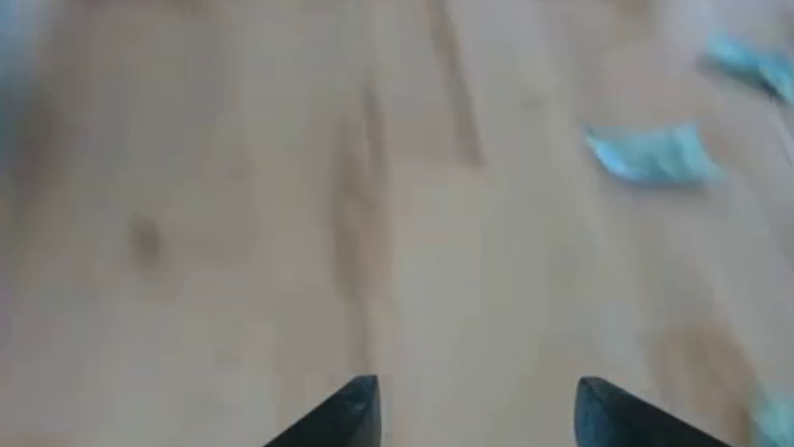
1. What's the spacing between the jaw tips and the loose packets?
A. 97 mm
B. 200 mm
B. 200 mm
